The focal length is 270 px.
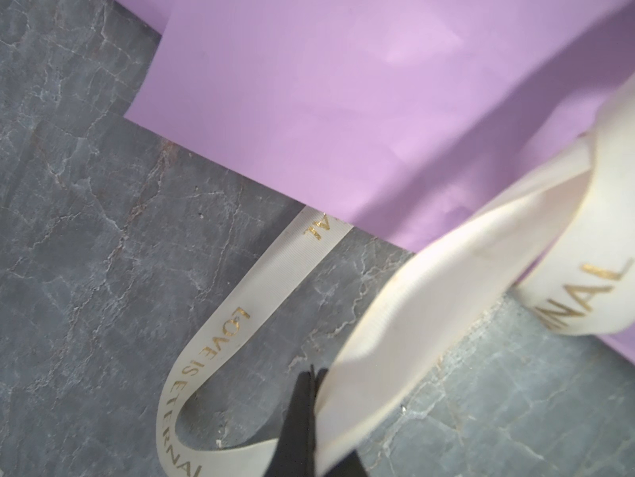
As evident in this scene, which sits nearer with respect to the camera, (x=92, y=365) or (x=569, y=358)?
(x=569, y=358)

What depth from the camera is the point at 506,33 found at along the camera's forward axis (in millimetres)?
86

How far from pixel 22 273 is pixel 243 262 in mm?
163

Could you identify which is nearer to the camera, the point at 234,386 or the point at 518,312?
the point at 518,312

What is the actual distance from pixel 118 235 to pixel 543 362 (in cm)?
24.4

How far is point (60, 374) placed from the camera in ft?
0.586

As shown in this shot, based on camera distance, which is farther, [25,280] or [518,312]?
[25,280]

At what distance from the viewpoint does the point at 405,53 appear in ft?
0.294

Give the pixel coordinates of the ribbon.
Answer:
[228,330]

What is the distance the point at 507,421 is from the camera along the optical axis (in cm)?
13.8

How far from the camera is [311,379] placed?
3.39 inches

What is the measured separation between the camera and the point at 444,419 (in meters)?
0.142

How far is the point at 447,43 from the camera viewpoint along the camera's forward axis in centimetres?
8.8

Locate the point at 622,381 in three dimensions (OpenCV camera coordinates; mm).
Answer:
(142, 62, 129)

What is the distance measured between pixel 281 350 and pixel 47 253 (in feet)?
0.556

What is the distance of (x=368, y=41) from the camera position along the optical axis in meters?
0.091

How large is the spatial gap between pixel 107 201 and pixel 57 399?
135 millimetres

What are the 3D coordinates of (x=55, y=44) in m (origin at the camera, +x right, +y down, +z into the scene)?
(-0.167, -0.115, 0.164)
